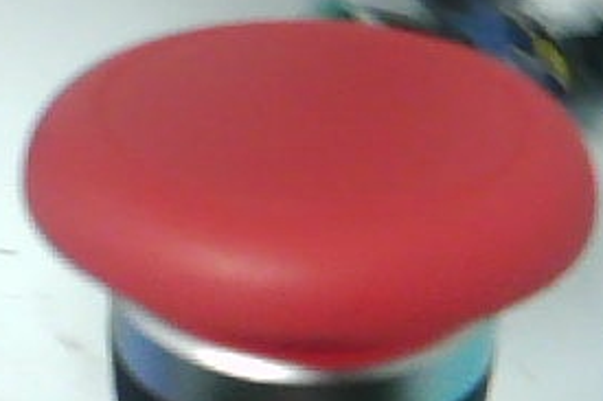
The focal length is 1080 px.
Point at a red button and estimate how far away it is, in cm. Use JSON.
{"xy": [325, 193], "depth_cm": 7.2}
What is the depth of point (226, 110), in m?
0.079
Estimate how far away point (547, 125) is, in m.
0.080
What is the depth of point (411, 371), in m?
0.077
